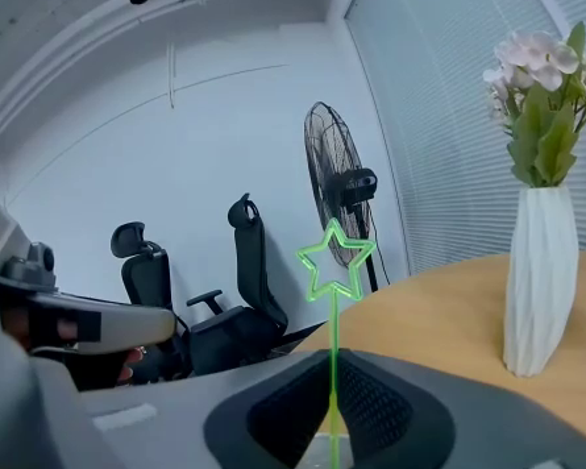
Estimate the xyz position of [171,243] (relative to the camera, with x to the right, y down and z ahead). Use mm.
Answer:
(-887, 50, 1399)

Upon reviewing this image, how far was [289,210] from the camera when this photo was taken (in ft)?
4.674

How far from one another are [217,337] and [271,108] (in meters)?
1.513

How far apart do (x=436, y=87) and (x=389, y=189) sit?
70.3 centimetres

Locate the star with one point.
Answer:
(335, 262)

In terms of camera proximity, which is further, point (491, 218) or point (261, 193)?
point (261, 193)

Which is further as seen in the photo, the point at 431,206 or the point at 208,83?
the point at 208,83

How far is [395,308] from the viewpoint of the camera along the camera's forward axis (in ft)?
1.133

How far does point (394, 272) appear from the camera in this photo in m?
1.288

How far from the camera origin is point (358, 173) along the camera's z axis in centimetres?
84.8

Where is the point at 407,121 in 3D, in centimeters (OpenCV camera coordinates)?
(59.9, -64.0, 90.9)

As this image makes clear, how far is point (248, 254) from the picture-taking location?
45.35 inches

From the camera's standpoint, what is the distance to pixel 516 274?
0.111 metres

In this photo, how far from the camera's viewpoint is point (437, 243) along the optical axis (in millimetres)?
918

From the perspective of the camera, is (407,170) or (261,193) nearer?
(407,170)

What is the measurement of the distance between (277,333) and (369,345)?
0.867 metres

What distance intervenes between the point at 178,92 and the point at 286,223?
1321 mm

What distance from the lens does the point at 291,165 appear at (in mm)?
1399
